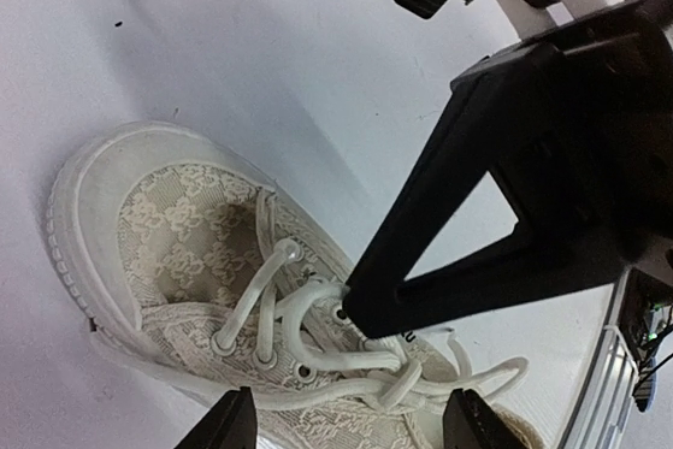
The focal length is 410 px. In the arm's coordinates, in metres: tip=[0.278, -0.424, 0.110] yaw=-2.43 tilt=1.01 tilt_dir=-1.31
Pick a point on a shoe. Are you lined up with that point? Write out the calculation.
Shoe: pixel (206, 279)
Where the gripper would land if lowered vertically: (280, 395)
Gap right in the image ~ -0.024 m
Gap up in the image ~ 0.042 m
Image right, in the arm's axes = (cos(yaw), sin(yaw)) = (cos(-2.43), sin(-2.43)) = (-0.757, -0.653)
Image up, in the arm's axes = (-sin(yaw), cos(yaw)) = (0.653, -0.757)
Move = gap right * image right + gap up * image up = -0.024 * (-0.757, -0.653) + 0.042 * (0.653, -0.757) = (0.046, -0.016) m
New position = tip + move = (0.278, -0.424) + (0.046, -0.016) = (0.324, -0.440) m
Distance to move = sqrt(0.046**2 + (-0.016)**2) = 0.049 m
Lined up (within 0.02 m)? 0.049 >= 0.02, so no
